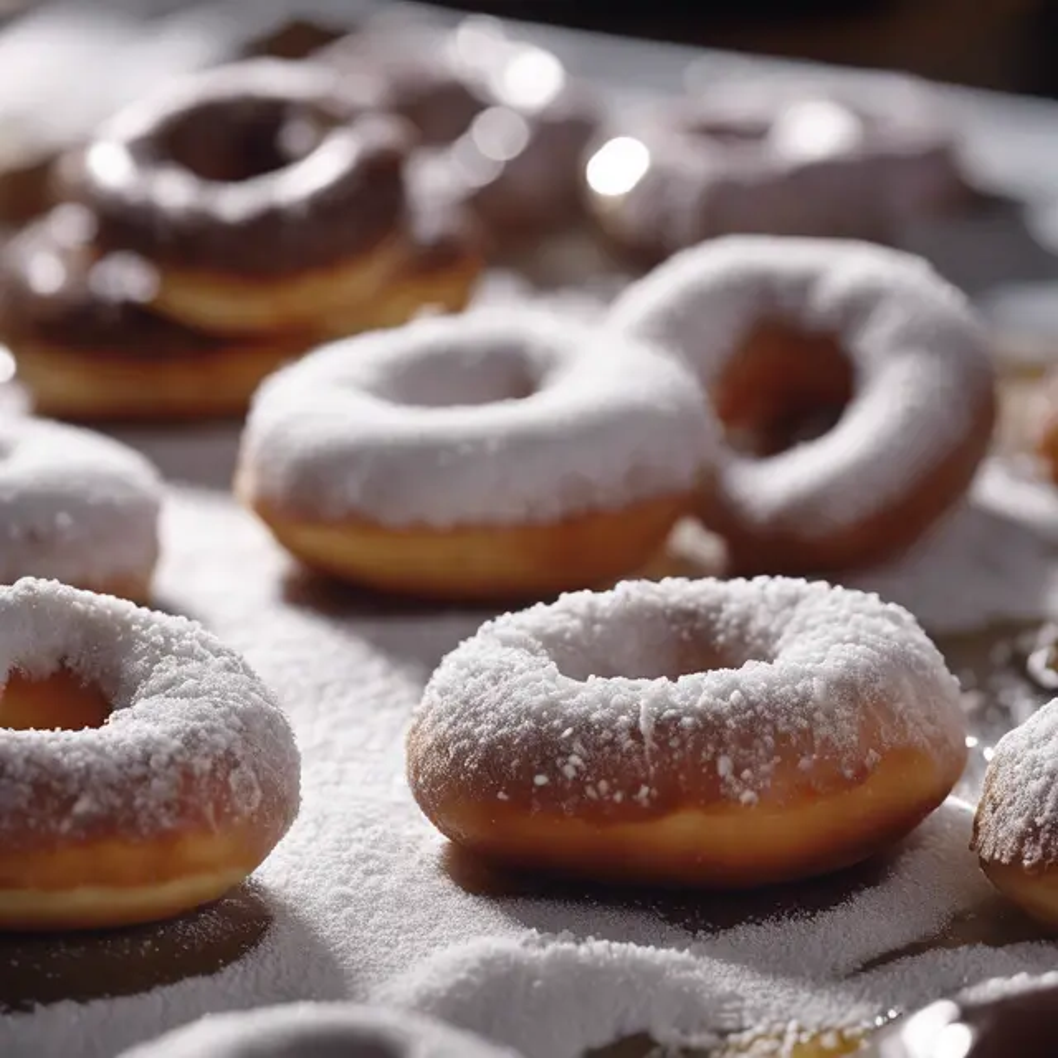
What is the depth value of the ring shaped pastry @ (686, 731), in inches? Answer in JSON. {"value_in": 16.8}
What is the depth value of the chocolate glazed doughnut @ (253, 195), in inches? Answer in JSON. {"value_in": 24.3}
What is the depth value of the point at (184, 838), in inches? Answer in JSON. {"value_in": 16.4}
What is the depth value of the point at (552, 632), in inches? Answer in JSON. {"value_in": 17.9}
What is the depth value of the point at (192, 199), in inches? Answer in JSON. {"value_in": 24.2}
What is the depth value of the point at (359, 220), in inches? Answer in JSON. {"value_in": 24.4}
